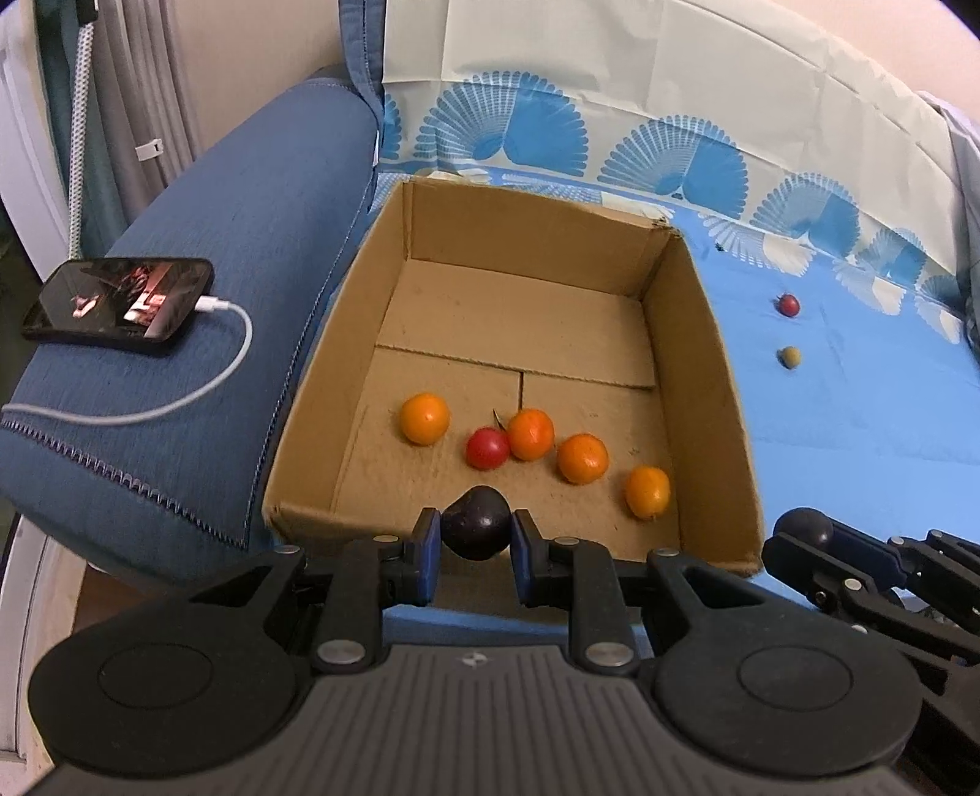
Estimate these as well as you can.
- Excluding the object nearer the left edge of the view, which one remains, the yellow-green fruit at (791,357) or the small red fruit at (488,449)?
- The yellow-green fruit
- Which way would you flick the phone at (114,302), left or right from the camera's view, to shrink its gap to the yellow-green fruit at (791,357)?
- Right
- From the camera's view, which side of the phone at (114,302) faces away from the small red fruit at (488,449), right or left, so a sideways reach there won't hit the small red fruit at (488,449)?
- Left
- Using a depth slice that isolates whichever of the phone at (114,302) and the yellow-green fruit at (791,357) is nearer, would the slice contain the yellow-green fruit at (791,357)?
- No
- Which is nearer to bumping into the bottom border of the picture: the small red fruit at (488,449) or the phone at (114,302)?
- The small red fruit
